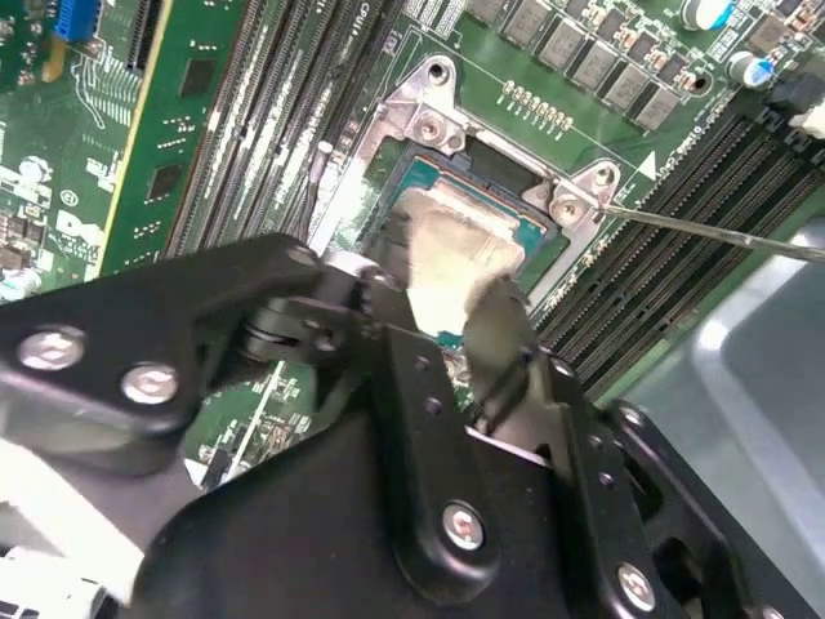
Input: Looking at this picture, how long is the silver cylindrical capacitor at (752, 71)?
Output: 0.011 meters
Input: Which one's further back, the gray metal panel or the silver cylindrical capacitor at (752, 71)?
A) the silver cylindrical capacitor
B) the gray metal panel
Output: B)
